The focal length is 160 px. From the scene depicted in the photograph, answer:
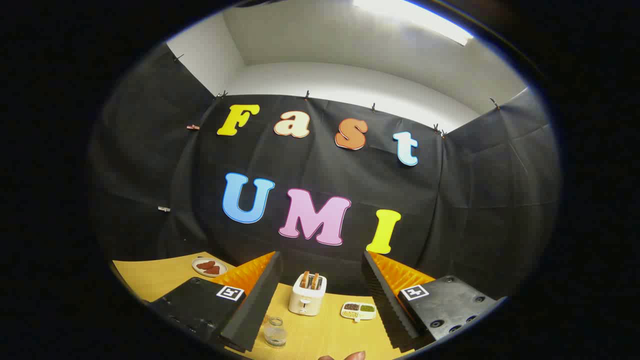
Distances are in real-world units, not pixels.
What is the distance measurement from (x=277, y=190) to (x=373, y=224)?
0.55 metres

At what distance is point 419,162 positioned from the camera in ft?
2.97

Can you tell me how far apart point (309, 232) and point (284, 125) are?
2.478ft

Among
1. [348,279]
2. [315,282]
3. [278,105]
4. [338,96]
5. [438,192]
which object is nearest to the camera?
[315,282]

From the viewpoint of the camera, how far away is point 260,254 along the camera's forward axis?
30.53 inches

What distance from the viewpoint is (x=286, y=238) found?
2.595ft

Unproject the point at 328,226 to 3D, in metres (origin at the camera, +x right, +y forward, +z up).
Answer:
(0.022, 0.801, -0.229)

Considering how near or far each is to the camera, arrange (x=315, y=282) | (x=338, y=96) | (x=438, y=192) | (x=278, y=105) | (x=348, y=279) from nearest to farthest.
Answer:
(x=315, y=282) < (x=348, y=279) < (x=438, y=192) < (x=278, y=105) < (x=338, y=96)

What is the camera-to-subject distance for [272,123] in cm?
97.1

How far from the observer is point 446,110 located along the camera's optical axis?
118.5 cm

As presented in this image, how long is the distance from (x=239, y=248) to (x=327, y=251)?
19.93 inches

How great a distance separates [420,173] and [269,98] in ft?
4.03

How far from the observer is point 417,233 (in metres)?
0.79

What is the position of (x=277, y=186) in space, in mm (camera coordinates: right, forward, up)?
(-250, 856, -1)

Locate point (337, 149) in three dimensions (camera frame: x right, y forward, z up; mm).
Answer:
(77, 919, 246)

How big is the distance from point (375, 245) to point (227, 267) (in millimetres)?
848

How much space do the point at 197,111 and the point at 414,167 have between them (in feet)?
5.73

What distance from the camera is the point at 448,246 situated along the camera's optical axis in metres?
0.68

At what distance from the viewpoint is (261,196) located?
84.3cm

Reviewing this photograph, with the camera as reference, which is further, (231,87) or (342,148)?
(231,87)

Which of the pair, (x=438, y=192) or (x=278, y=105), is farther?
(x=278, y=105)

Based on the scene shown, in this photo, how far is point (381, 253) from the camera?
0.77m

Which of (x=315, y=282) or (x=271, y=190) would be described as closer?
(x=315, y=282)
